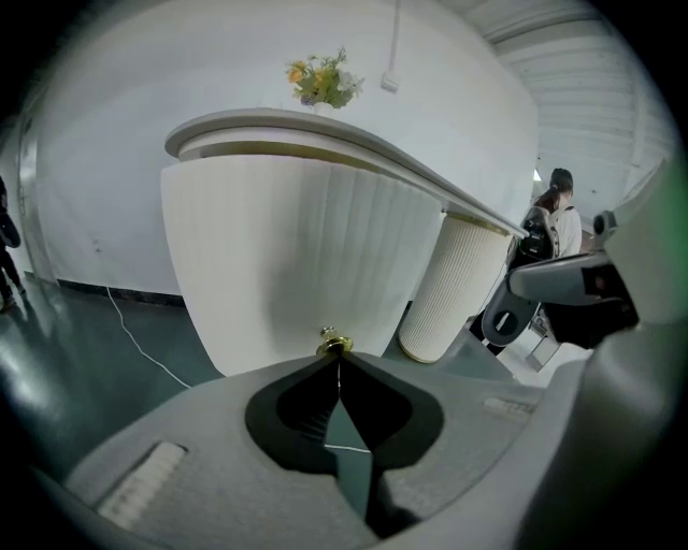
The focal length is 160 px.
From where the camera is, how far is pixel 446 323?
66.3cm

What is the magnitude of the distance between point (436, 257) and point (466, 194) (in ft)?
1.373

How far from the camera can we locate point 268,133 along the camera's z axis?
12.7cm

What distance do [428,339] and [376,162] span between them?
810mm

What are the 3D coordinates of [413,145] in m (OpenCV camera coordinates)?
(0.366, -0.670, 0.680)

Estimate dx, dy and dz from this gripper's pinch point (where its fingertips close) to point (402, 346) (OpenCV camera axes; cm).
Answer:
(32.8, 36.6, 73.3)

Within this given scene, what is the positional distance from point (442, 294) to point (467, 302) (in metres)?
0.124

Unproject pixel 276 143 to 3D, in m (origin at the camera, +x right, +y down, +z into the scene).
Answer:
(-0.075, -0.147, 0.146)

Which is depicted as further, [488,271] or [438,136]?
[438,136]

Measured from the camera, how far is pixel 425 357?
74.7cm

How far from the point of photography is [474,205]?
0.331 meters

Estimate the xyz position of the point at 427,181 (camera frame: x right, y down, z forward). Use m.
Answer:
(0.147, -0.162, 0.243)

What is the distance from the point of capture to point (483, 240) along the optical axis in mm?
499

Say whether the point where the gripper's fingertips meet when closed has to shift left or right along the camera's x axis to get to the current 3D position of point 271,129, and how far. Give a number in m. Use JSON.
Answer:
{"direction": "left", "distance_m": 0.080}

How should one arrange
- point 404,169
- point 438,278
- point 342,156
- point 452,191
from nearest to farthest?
point 342,156 < point 404,169 < point 452,191 < point 438,278

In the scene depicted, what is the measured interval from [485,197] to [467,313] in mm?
966

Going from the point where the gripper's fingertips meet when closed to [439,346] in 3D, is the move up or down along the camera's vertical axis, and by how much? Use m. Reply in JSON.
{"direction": "down", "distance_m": 0.321}

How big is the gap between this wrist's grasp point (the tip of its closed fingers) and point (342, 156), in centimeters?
20.4

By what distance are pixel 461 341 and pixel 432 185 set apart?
114.8 centimetres

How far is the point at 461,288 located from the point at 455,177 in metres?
0.729

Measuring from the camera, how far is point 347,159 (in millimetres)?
180

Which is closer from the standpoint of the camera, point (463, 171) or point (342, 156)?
point (342, 156)

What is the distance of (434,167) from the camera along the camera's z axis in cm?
75.6

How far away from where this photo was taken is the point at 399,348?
2.786 ft

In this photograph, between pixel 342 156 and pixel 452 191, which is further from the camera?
pixel 452 191

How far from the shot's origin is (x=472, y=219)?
1.653 feet

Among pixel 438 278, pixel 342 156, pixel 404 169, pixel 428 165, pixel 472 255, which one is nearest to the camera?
pixel 342 156
